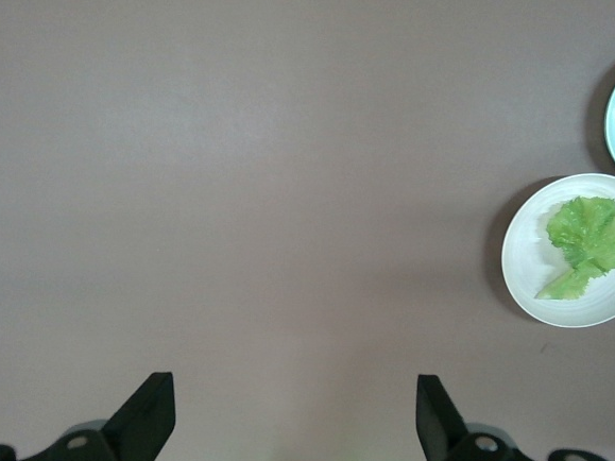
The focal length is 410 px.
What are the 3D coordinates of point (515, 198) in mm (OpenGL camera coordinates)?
(304, 47, -591)

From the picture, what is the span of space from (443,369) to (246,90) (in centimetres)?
51.9

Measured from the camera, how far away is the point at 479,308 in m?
0.62

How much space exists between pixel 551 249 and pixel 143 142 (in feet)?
2.04

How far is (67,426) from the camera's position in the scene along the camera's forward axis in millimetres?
703

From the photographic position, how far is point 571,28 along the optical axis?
55.0cm

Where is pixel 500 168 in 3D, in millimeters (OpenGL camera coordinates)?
(279, 90, -586)

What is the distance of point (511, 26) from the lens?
555 millimetres

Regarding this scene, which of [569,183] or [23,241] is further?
[23,241]

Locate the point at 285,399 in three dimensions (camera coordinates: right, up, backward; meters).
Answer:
(-0.036, -0.278, -0.668)

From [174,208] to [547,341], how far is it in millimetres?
611

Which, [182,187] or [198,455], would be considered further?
[198,455]

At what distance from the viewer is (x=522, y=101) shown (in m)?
0.57

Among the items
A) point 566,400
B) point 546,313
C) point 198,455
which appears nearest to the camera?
point 546,313

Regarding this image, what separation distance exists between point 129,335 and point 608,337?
2.485 ft

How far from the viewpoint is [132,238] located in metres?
0.64

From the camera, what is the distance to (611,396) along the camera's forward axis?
0.63m

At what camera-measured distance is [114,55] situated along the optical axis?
0.60 meters

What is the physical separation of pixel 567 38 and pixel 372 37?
26.6 cm

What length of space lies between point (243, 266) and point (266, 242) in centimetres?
5.1

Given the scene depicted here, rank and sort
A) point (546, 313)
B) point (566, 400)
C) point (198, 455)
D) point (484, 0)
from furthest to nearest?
point (198, 455) > point (566, 400) > point (546, 313) > point (484, 0)

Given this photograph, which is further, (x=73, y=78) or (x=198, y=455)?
(x=198, y=455)

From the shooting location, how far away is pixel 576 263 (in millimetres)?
586
